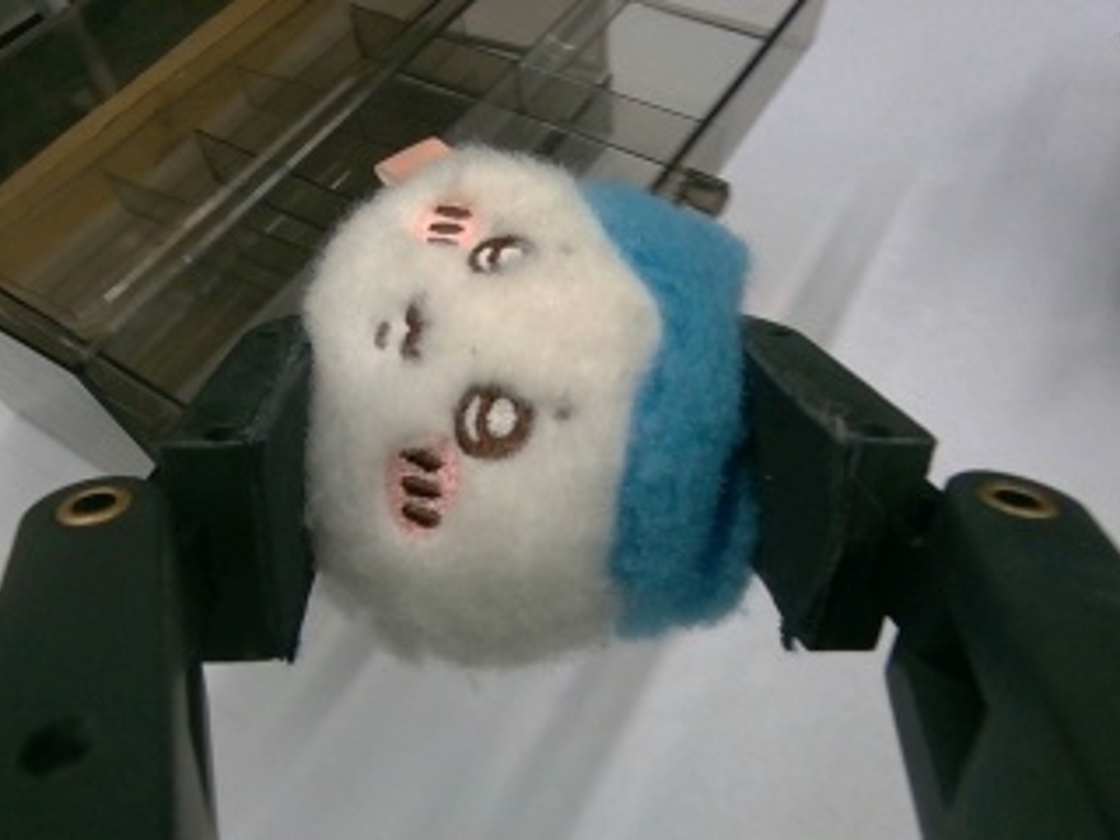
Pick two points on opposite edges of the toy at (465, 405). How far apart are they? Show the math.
Actual size ≈ 4.7 cm
Edge pixels: (314, 408), (741, 401)
Apparent size = √((741 − 314)² + (408 − 401)²) = 427 px
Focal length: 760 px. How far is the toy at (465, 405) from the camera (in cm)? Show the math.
Distance = focal length × actual size ÷ apparent size = 760 × 4.7 ÷ 427 = 8.4 cm
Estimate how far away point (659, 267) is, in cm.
8.1
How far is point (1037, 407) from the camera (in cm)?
23.7
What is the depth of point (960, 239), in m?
0.279
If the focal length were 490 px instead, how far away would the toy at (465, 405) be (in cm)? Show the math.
Distance = focal length × actual size ÷ apparent size = 490 × 4.7 ÷ 427 = 5.4 cm
